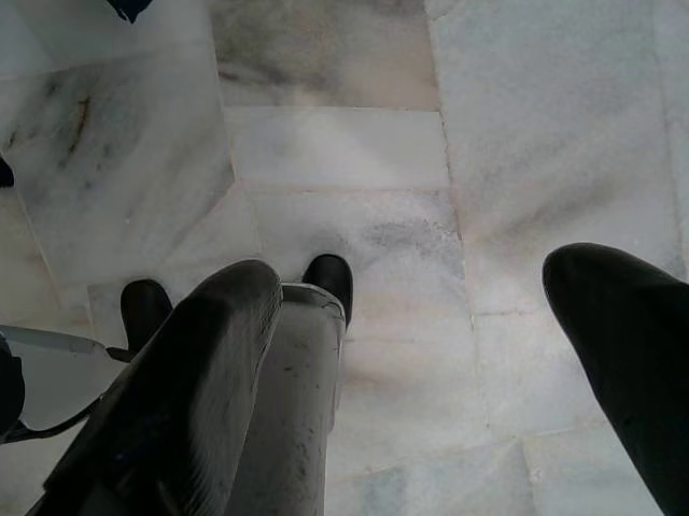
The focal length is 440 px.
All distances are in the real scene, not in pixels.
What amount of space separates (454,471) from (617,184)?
485mm

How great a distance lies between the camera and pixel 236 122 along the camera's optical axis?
1.975 feet

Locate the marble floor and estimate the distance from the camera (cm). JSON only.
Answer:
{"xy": [345, 152], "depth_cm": 60.6}

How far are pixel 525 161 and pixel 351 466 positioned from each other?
509mm

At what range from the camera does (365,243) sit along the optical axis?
0.61 metres

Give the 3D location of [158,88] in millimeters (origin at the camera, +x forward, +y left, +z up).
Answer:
(599, 256, 228)

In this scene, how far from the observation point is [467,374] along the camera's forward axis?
632 millimetres

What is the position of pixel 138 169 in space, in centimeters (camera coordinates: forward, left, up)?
(60.5, 28.7, 11.7)

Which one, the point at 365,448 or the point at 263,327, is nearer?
the point at 263,327

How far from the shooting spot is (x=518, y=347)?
2.072 ft

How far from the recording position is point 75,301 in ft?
2.01

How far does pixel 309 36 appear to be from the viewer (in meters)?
0.60

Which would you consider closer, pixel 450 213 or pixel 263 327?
pixel 263 327

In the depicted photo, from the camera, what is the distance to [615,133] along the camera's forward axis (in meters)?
0.62

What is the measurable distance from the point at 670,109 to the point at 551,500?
0.61m

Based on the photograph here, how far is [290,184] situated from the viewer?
0.61 m

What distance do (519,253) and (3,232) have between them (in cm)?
73.1
